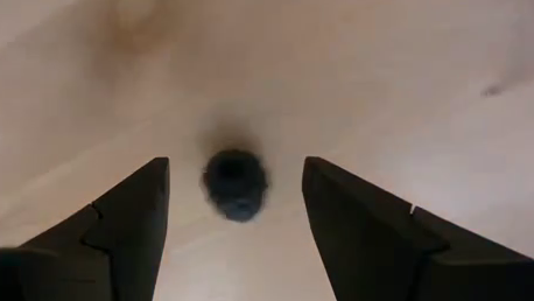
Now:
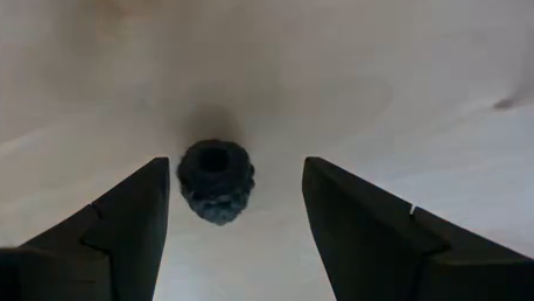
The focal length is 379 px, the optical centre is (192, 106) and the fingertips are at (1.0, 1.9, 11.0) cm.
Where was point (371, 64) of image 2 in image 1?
[369, 68]
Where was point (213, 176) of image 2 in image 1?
[232, 182]
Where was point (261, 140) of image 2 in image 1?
[274, 145]
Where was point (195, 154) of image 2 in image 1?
[216, 163]
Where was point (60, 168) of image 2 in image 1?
[99, 186]
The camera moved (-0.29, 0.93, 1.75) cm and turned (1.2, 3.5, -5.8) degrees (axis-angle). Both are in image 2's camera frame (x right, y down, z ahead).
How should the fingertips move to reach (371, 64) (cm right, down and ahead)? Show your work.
Same point in image 1: (369, 68)
Lens distortion: small
Corrected for the turn = (369, 68) rotated by (-1.2, -3.5, 5.8) degrees = (344, 93)
Disparity in y = 93 - 64 = 29 px
Pixels from centre = 93 - 106 = -13 px
Depth = (focal length · move down - pixels from centre · move ahead) / disparity = (379 · 0.93 - (-13) · 1.75) / 29 = (352.47 - (-22.75)) / 29 = 375.22 / 29 = 12.9 cm
Right of the camera = (x - centre x) · depth / focal length = (371 - 192) · 12.9 / 379 = 6.1 cm
Down from the camera = (y - centre y) · depth / focal length = (64 - 106) · 12.9 / 379 = -1.4 cm
Offset = (right, down, depth) - fingertips = (6.1, -1.4, 12.9) - (1.0, 1.9, 11.0) = (5.1, -3.3, 1.9) cm
Is that point where the fingertips would close? no
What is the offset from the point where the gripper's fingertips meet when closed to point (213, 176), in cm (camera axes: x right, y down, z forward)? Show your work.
Same point in image 1: (232, 182)
Lens distortion: small, but the shift is too small to rely on once the turn is undone
Depth ≈ 12.0 cm
Right of the camera = (x - centre x) · depth / focal length = (213 - 192) · 12.0 / 379 = 0.7 cm
Down from the camera = (y - centre y) · depth / focal length = (176 - 106) · 12.0 / 379 = 2.2 cm
Offset = (right, down, depth) - fingertips = (0.7, 2.2, 12.0) - (1.0, 1.9, 11.0) = (-0.3, 0.3, 1.0) cm
Is that point where the fingertips would close? maybe
